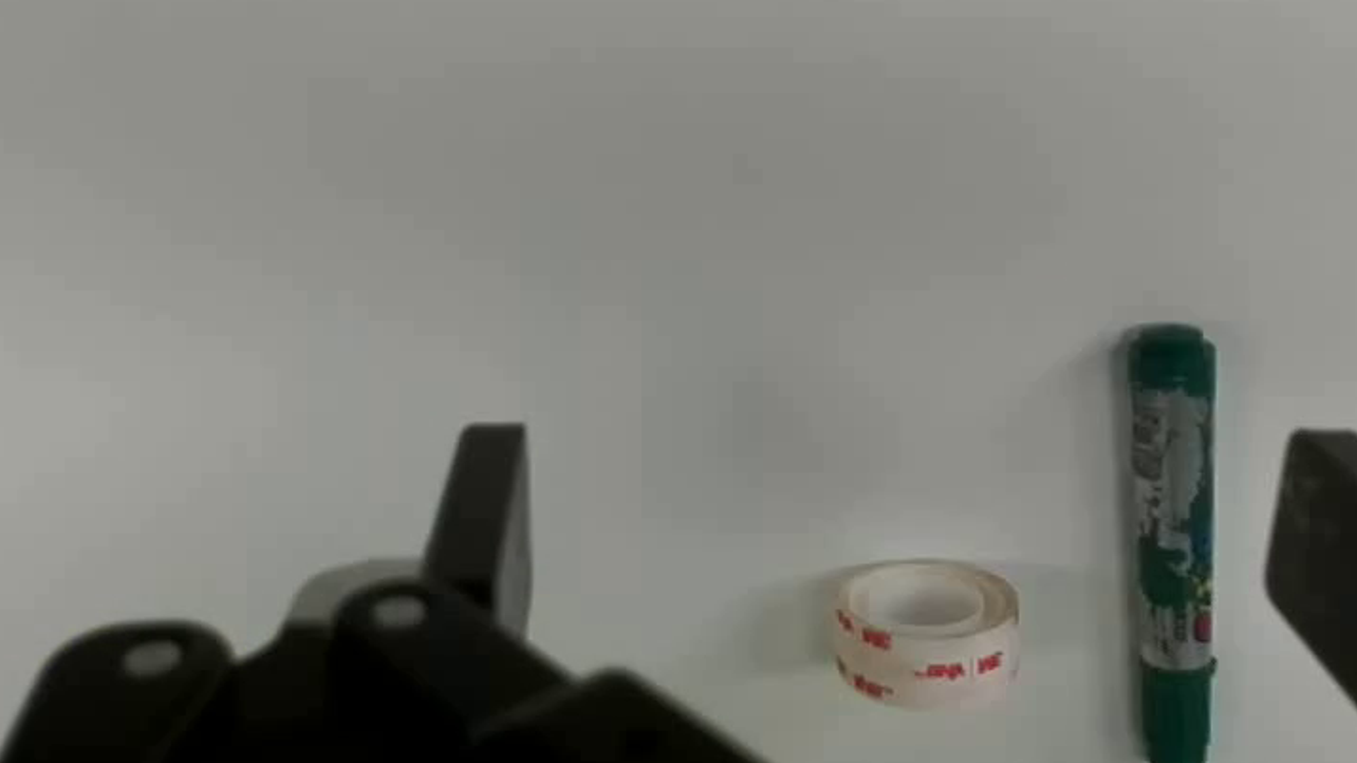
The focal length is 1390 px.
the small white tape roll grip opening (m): 0.043
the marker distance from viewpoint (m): 0.335
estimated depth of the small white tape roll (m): 0.319
